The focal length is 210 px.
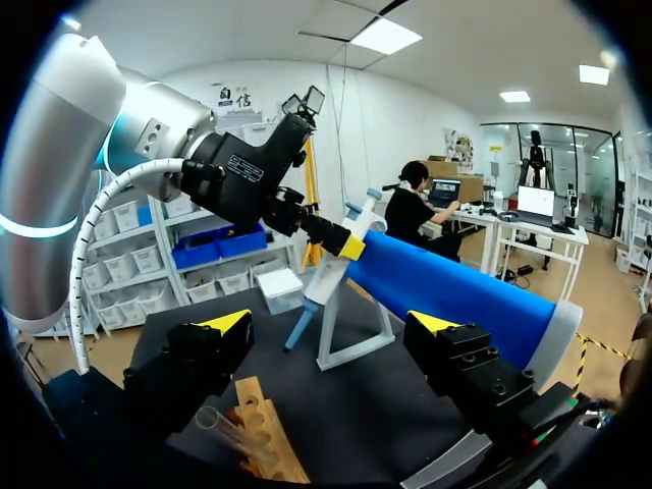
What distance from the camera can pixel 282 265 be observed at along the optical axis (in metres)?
2.256

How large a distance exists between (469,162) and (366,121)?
289.7 centimetres

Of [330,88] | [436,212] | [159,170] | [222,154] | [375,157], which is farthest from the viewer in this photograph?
[375,157]

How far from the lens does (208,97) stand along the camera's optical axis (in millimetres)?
1669

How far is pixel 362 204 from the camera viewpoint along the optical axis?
9.257ft

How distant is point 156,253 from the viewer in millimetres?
1429

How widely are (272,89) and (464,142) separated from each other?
397.2 centimetres

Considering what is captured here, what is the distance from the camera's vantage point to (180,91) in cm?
148.5

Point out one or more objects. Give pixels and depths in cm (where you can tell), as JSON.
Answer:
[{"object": "clear test tube", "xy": [217, 423]}, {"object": "pipette", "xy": [317, 284], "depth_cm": 23.9}, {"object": "wooden rack", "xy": [267, 435]}, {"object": "blue bar", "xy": [448, 290], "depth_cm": 14.0}]

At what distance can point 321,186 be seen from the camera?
2.506 meters

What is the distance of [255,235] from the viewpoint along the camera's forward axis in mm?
1705

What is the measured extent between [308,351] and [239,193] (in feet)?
1.201

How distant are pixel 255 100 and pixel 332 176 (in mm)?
1315

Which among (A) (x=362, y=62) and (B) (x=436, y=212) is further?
(A) (x=362, y=62)

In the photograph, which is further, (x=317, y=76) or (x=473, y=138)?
(x=473, y=138)

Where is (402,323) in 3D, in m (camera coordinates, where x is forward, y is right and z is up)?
(0.446, 0.166, -0.196)

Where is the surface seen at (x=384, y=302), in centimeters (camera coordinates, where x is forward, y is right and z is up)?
(21.0, 5.6, -6.6)

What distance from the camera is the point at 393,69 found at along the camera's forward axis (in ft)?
7.702
